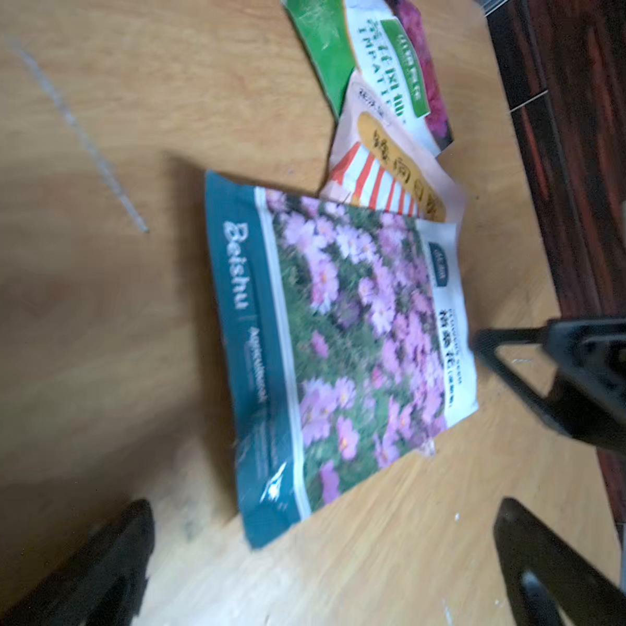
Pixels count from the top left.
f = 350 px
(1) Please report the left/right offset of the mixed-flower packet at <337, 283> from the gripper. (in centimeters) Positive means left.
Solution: -0.8
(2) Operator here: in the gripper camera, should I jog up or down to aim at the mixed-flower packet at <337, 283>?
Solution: up
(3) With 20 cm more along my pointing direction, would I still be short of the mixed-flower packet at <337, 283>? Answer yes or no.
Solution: No.
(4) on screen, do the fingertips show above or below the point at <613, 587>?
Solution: Above.
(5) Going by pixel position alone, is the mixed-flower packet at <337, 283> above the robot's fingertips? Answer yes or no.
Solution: Yes.
